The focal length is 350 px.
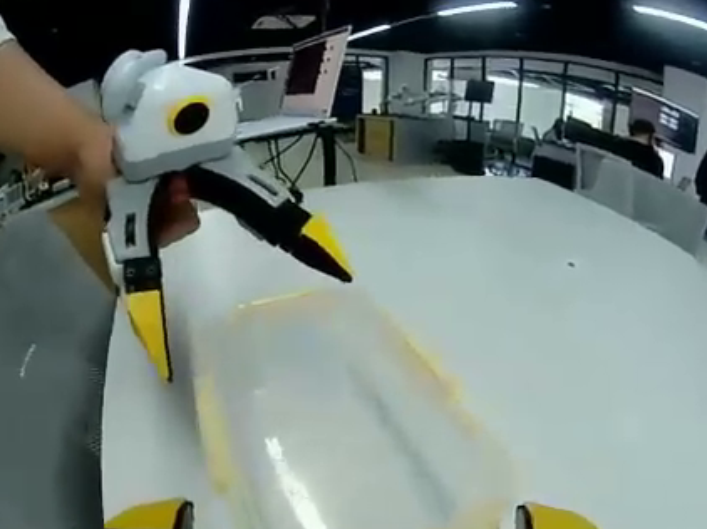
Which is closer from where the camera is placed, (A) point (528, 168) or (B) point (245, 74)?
(A) point (528, 168)

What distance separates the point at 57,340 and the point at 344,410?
0.269m

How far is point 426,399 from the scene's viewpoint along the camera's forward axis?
235 mm

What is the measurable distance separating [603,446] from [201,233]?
1.940ft

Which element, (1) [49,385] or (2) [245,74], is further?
(2) [245,74]

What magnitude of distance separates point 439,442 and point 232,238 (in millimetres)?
422

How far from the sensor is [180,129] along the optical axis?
7.33 inches

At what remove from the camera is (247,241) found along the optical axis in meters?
0.498

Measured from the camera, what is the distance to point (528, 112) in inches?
197.10

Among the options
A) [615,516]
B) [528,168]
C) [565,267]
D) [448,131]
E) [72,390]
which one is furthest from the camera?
[448,131]

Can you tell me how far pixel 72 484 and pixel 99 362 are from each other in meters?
0.151

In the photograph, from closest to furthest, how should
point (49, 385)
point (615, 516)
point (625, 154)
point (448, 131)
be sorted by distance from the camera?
point (615, 516)
point (49, 385)
point (625, 154)
point (448, 131)

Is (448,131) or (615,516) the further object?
(448,131)

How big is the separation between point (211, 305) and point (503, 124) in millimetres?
5818

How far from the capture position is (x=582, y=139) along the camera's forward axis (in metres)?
3.738

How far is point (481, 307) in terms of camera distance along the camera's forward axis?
347 mm

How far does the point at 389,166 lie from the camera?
4.881 meters

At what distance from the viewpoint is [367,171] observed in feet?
14.794

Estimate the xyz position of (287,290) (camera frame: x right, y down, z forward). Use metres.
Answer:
(-0.071, 0.027, 0.372)

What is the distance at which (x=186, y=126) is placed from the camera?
0.188m

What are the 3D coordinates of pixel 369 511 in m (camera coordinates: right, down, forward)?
(0.009, 0.133, 0.157)

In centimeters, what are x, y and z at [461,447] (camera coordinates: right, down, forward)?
(7.1, 11.5, 19.7)

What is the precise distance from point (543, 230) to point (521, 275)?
235 mm
